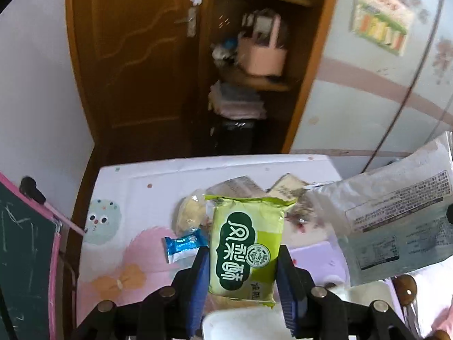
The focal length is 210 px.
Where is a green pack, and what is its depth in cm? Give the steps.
Position in the image: (247, 227)
Endpoints: (237, 298), (250, 198)
Size in pixels = √((250 - 237)² + (298 - 198)²) = 101 px
Actual size ≈ 6.0 cm
Depth = focal length × actual size / size in pixels = 210 × 6.0 / 101 = 12.5 cm
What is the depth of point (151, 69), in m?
1.09
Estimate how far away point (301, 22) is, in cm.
61.1
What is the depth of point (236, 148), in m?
1.28
